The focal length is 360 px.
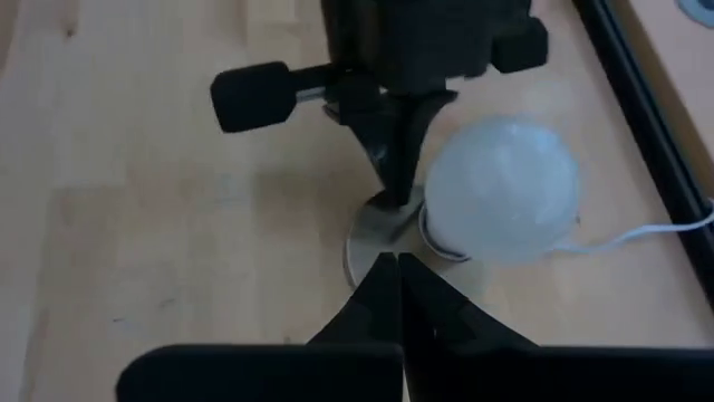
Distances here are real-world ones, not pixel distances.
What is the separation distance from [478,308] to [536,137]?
0.086 metres

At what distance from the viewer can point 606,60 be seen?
1.181 feet

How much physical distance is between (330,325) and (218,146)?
237mm

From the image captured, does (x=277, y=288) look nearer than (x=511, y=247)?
No

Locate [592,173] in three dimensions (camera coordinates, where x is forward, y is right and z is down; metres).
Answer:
(0.310, 0.202, -0.025)

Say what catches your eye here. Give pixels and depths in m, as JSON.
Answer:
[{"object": "bulb", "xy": [503, 191], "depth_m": 0.132}]

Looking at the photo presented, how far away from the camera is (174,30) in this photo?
0.300 m

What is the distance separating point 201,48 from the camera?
0.297m

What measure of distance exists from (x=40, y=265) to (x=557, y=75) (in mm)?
439

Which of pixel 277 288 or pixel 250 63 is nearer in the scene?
pixel 277 288

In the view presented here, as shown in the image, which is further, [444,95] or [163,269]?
[163,269]

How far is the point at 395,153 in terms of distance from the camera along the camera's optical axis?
0.719 feet

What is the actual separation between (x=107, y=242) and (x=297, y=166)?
0.135m

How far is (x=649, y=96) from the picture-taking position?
334 millimetres

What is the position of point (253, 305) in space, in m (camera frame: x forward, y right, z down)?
(0.235, -0.068, 0.067)

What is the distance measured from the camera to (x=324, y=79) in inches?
7.69

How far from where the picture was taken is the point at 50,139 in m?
0.252

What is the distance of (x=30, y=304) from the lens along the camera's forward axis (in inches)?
8.50
